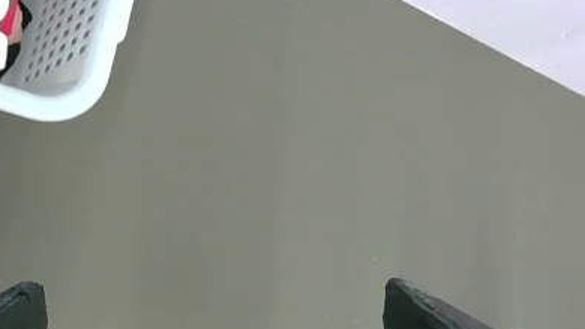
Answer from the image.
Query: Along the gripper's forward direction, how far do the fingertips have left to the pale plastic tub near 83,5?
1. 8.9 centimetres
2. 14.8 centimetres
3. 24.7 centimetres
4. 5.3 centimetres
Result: 3. 24.7 centimetres
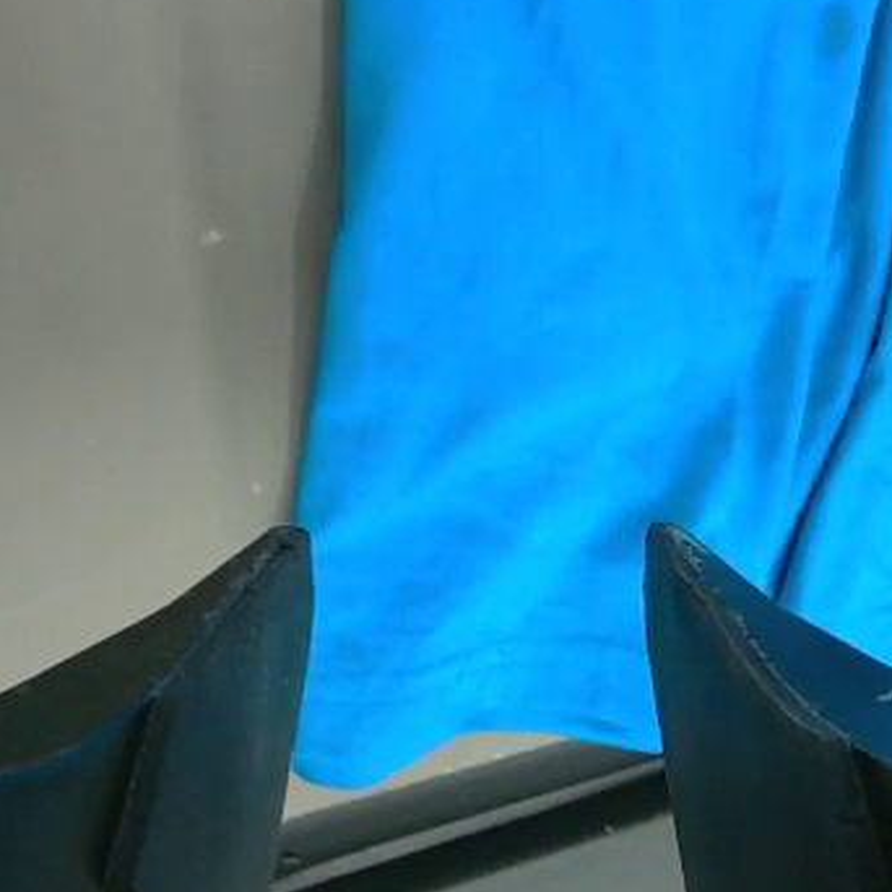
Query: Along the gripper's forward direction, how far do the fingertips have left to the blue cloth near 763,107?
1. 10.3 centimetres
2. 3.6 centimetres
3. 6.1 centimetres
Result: 1. 10.3 centimetres
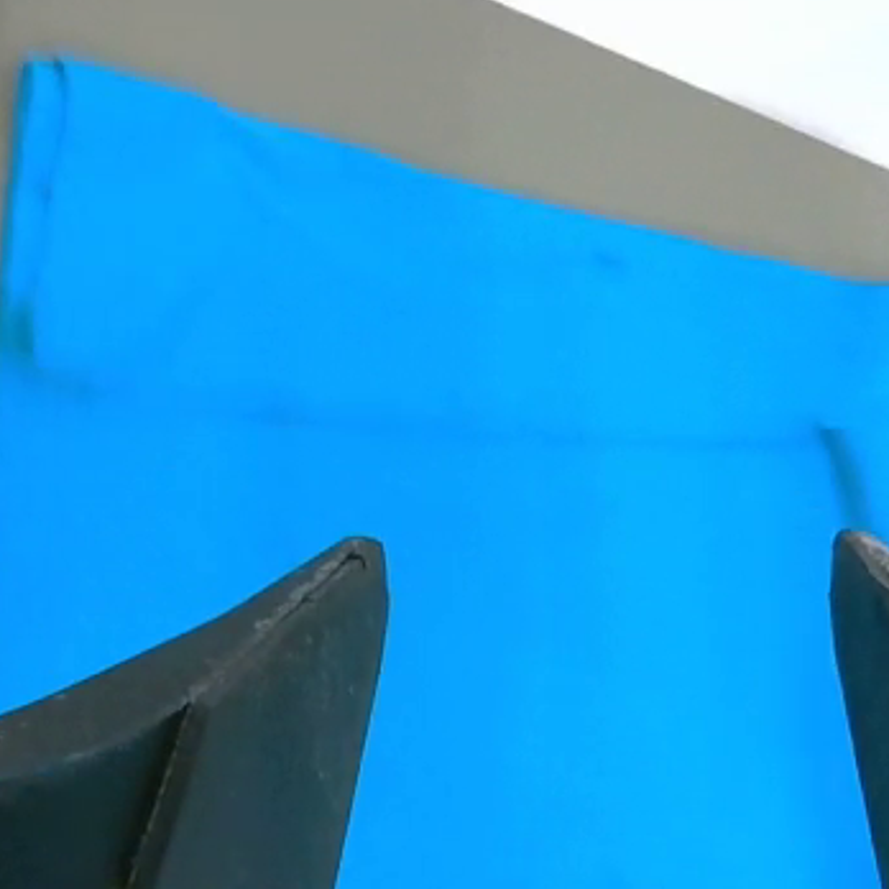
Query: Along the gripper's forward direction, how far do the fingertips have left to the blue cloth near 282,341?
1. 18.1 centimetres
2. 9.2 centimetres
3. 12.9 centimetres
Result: 1. 18.1 centimetres
